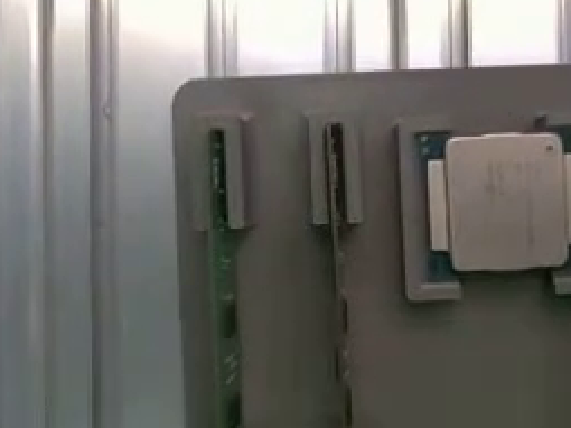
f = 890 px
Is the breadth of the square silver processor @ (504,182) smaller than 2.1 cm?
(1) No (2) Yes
1

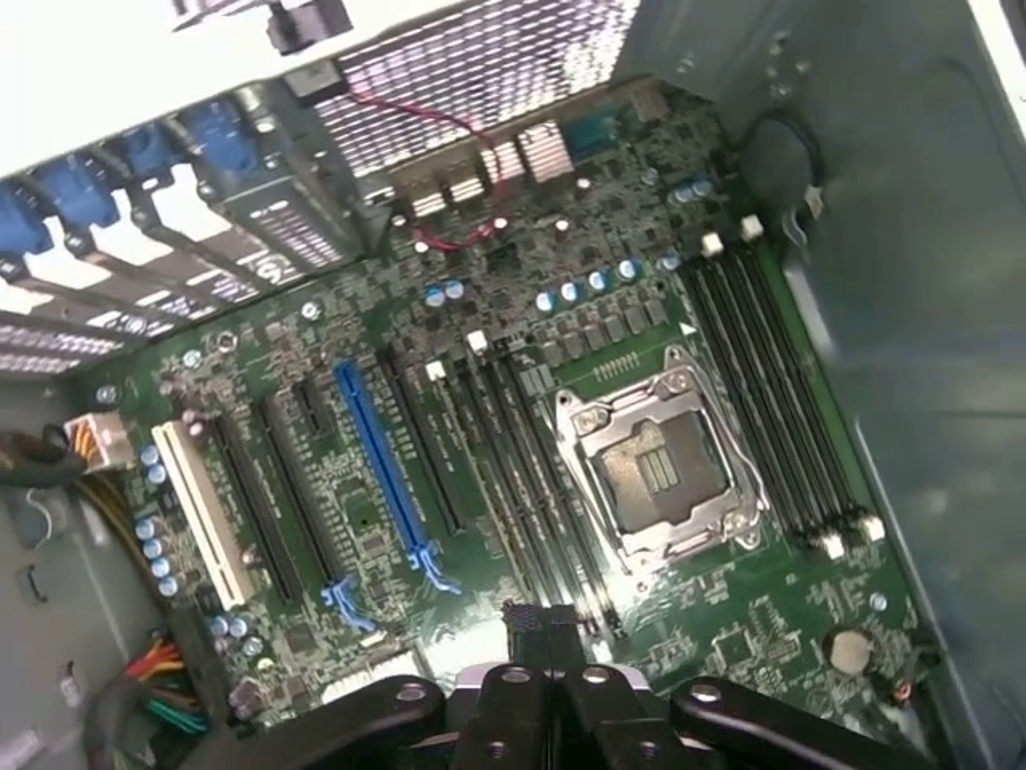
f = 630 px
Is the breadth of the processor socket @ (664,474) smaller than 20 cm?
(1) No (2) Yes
2

